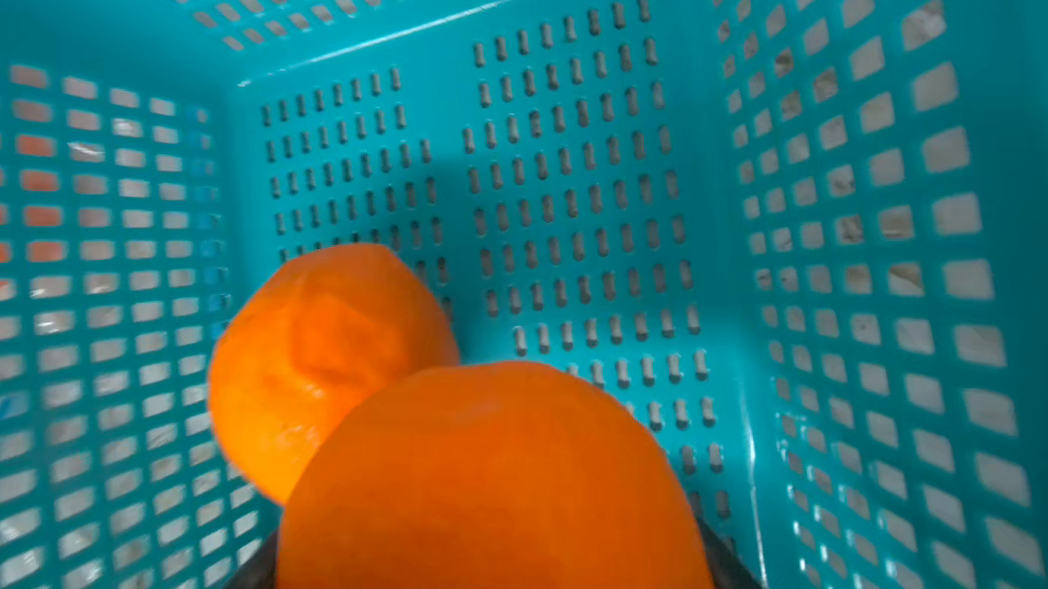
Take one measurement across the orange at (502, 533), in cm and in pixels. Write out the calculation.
Real size ~ 6.9 cm
Edges: (280, 533), (699, 533)
Size in the image = 699 - 280 = 419 px
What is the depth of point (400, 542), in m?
0.072
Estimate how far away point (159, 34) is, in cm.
19.5
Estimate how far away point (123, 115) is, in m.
0.193
